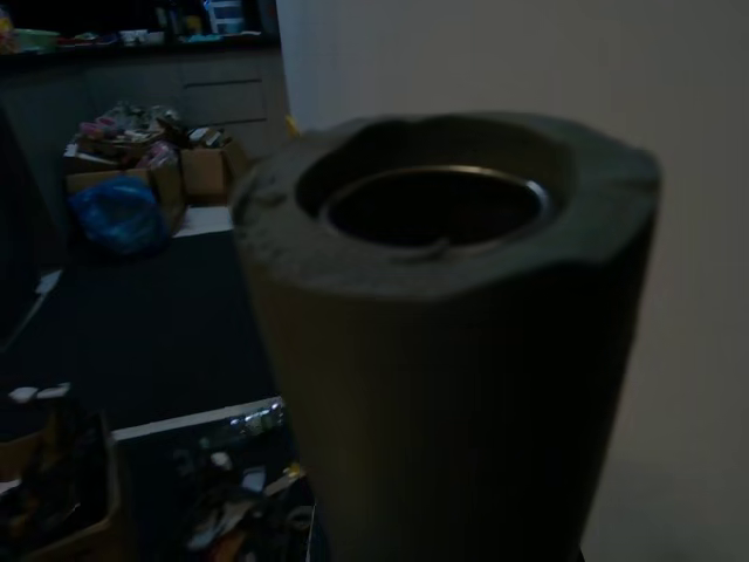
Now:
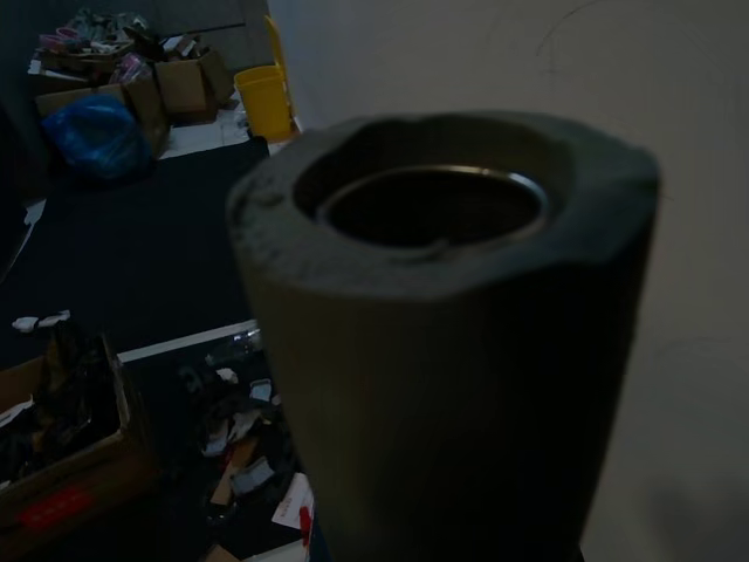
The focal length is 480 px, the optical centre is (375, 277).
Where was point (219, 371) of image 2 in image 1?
[213, 456]
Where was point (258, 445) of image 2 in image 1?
[245, 540]
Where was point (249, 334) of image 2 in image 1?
[247, 418]
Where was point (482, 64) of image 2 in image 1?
hidden
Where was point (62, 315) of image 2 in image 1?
[62, 388]
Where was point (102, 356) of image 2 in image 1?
[99, 435]
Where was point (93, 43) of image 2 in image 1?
[126, 132]
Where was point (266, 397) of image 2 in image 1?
[258, 487]
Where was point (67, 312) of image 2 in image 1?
[67, 384]
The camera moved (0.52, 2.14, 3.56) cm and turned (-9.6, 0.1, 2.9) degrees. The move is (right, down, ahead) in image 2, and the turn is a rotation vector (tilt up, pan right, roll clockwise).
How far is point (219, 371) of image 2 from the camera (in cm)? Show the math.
Match in image 1: (213, 456)
Lens distortion: small
Corrected for the turn = (213, 456) rotated by (9.6, -0.1, -2.9) degrees = (227, 377)
Disparity in x = 227 − 219 = 8 px, too small to triangulate
Estimated depth ≈ 107.6 cm
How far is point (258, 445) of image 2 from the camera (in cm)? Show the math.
Match in image 1: (245, 540)
Lens distortion: small
Corrected for the turn = (245, 540) rotated by (9.6, -0.1, -2.9) degrees = (264, 449)
Disparity in x = 264 − 258 = 6 px, too small to triangulate
Estimated depth ≈ 94.1 cm
